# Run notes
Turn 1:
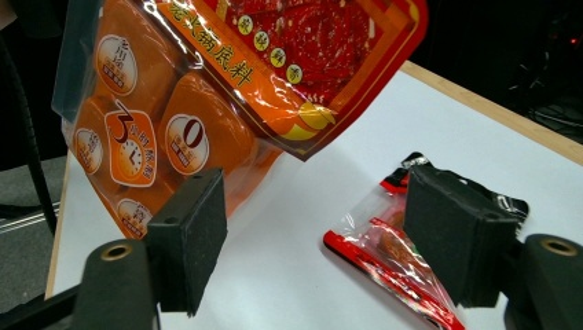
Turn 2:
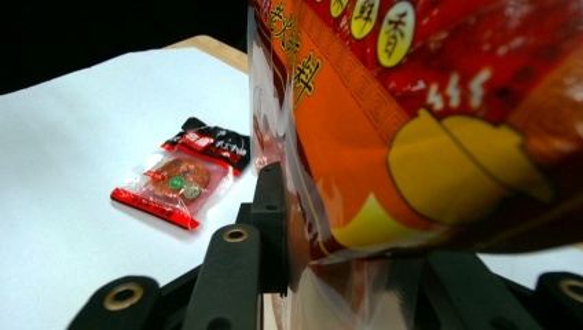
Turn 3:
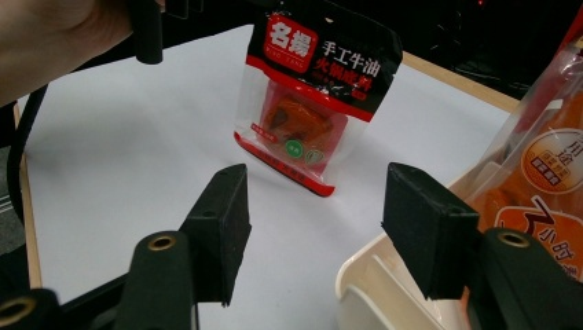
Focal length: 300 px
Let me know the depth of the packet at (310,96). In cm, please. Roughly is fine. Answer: 24
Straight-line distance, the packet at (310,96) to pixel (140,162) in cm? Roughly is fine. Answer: 20
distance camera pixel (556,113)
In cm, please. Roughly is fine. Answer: 16
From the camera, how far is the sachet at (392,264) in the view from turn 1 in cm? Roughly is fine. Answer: 22
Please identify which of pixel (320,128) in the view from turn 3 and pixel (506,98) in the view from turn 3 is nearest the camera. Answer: pixel (320,128) in the view from turn 3
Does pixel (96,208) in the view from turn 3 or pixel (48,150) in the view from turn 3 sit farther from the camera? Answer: pixel (48,150) in the view from turn 3
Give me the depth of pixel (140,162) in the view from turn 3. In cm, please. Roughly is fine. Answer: 32
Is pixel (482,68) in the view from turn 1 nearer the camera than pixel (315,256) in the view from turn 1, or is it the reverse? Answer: pixel (315,256) in the view from turn 1
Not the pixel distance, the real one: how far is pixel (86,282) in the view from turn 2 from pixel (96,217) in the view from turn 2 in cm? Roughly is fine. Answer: 7
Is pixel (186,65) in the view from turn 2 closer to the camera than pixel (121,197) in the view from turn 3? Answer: No.
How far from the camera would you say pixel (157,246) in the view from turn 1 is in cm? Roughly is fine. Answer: 7
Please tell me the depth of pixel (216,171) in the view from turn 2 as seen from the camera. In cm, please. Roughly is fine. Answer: 36
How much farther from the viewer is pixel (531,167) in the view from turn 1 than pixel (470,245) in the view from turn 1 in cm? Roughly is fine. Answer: 25
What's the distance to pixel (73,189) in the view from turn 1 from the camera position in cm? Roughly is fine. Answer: 32
